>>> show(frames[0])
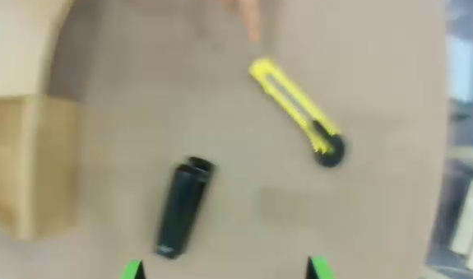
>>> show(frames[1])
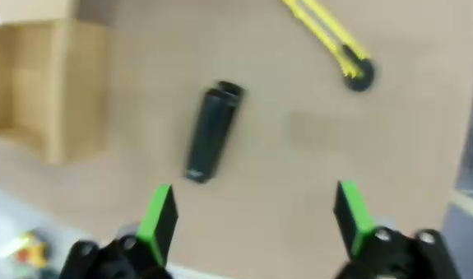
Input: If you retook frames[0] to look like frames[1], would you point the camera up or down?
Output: down
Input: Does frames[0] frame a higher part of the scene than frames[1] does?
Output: yes
